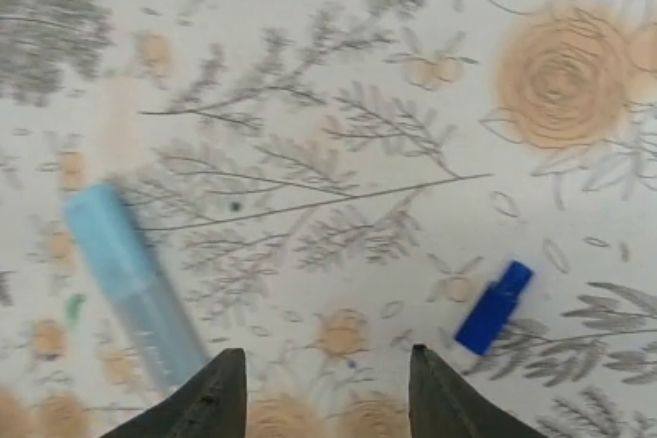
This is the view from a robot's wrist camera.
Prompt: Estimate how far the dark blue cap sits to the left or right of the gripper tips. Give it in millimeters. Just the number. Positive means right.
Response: 54

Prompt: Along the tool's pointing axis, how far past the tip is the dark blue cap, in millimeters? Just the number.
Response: 50

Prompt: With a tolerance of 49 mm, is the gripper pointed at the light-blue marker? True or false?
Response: False.

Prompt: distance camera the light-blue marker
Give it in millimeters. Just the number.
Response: 249

